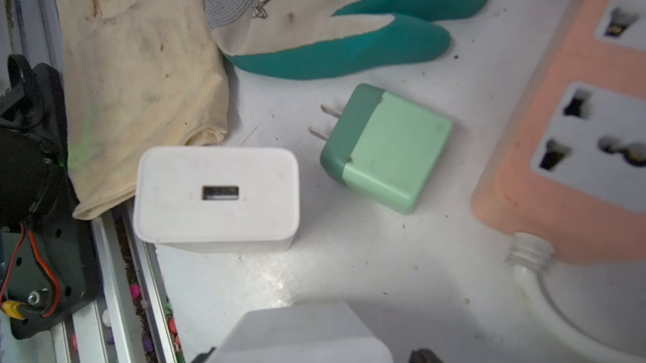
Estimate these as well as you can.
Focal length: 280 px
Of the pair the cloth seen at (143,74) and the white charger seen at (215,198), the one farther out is the cloth.
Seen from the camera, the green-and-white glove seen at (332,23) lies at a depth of 14 cm.
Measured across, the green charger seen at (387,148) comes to 4 cm.
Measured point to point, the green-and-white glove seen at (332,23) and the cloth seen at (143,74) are 14 cm apart.
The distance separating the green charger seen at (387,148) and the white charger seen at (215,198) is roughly 7 cm.
